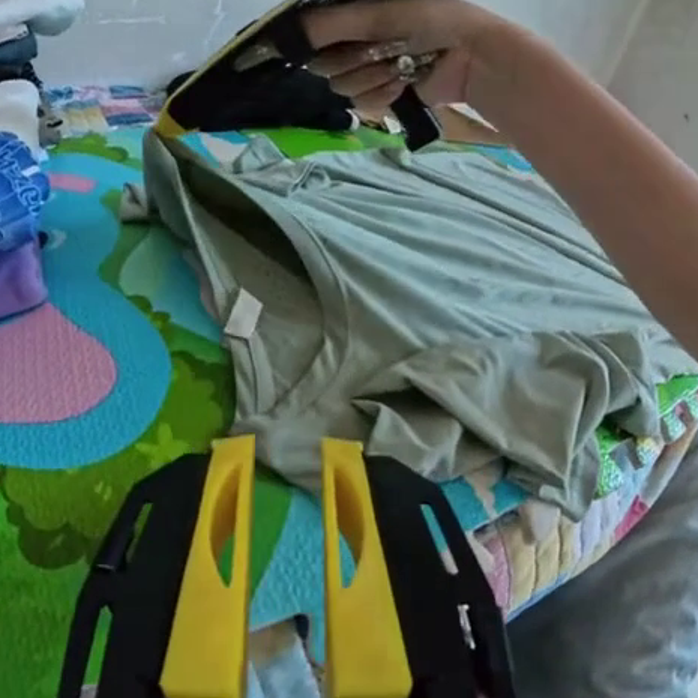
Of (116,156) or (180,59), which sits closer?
(116,156)

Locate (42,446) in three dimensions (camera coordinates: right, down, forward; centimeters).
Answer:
(-20.0, 5.6, 22.6)

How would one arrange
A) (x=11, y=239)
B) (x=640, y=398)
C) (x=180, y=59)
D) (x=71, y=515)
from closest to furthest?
(x=71, y=515)
(x=11, y=239)
(x=640, y=398)
(x=180, y=59)

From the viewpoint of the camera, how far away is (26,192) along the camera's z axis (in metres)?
0.237

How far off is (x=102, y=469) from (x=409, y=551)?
227mm

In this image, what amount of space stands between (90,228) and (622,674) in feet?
2.701

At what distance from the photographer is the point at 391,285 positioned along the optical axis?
0.424 meters

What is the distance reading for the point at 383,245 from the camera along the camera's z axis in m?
0.495

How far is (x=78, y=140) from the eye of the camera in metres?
0.584

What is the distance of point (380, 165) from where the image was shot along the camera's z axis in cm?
70.9

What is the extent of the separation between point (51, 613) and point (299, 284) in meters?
0.331

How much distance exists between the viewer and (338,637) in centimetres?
6.1

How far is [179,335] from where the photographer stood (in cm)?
32.7

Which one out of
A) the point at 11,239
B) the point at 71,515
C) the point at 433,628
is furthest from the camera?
the point at 11,239

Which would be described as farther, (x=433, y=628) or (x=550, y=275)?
(x=550, y=275)

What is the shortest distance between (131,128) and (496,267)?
65.3 cm

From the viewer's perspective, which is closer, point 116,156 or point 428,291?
point 428,291

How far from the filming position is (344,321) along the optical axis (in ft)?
1.204

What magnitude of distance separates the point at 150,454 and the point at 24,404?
106 mm

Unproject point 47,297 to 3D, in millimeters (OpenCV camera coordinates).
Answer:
(-265, -57, 320)

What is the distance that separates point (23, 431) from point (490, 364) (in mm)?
353

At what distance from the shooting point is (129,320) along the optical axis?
0.325 m

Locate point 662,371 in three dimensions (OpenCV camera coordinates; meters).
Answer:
(0.415, 0.010, 0.482)
